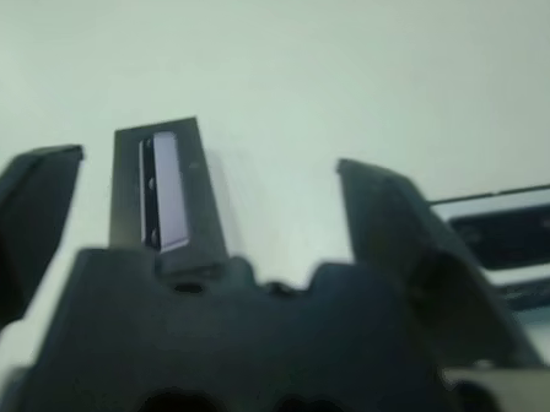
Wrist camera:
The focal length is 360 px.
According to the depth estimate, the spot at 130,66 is 31.8 centimeters from the camera.
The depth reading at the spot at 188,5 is 41.9 centimeters.
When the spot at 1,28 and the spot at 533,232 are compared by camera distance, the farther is the spot at 1,28.
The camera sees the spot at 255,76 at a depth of 30.4 centimeters.
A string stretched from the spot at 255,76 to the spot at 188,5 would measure 19.7 centimeters.
